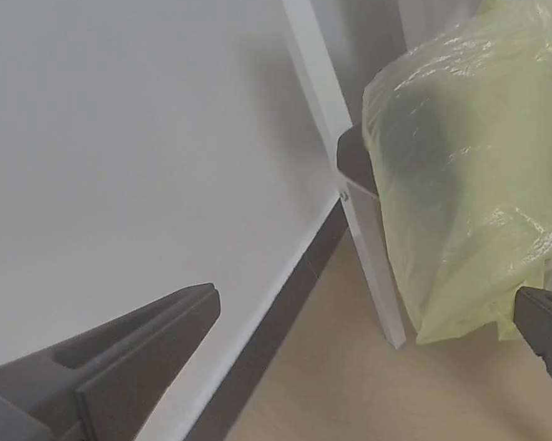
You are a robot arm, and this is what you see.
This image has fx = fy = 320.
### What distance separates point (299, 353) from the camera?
63.0 centimeters

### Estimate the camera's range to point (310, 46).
25.0 centimeters

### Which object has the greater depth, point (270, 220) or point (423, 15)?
point (270, 220)

